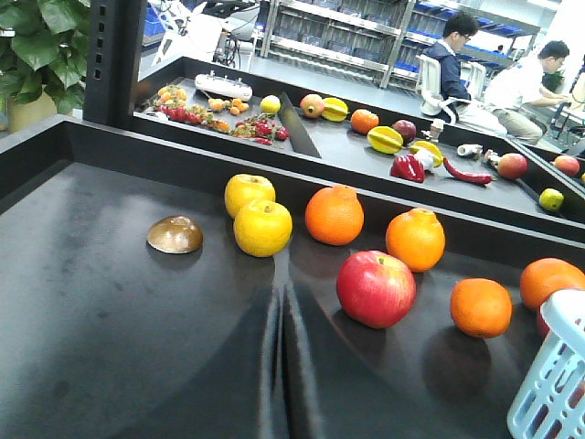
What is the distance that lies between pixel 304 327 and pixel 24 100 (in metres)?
2.300

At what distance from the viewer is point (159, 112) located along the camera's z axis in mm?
1061

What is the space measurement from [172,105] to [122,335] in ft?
2.513

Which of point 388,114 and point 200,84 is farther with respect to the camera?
point 388,114

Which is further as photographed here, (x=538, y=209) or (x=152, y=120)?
(x=538, y=209)

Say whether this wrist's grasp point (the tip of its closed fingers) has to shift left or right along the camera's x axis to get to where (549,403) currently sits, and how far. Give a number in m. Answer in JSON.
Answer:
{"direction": "right", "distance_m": 0.241}

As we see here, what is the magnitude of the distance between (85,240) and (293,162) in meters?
0.425

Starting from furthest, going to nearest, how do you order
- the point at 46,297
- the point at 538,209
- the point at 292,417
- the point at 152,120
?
the point at 538,209, the point at 152,120, the point at 46,297, the point at 292,417

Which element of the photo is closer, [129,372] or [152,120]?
[129,372]

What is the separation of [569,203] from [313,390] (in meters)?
1.323

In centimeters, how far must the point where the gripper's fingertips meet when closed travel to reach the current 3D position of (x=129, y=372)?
34.2

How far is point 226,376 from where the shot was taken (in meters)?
0.074

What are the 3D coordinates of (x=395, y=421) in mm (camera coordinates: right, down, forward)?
(15, 30, 62)

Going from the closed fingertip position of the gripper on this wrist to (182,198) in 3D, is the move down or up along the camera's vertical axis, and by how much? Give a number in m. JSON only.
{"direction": "up", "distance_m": 0.034}

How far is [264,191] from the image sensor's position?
0.696 metres

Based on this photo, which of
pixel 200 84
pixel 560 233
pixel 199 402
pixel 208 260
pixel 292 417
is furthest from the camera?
pixel 200 84

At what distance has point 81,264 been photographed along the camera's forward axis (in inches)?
20.76

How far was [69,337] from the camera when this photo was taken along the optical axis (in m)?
0.425

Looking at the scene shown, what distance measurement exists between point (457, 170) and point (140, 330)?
1015mm

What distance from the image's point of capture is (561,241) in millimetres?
819

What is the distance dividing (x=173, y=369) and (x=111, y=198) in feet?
1.131

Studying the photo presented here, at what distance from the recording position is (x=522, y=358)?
58.7 centimetres

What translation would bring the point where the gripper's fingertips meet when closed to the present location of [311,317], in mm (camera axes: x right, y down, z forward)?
(6, -5, -25)

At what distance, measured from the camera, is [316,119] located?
4.828 ft

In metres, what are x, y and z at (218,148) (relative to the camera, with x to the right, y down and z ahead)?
(-0.122, -0.101, 0.866)

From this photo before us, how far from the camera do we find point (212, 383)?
0.072m

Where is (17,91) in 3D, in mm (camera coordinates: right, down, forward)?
(-1164, -487, 2000)
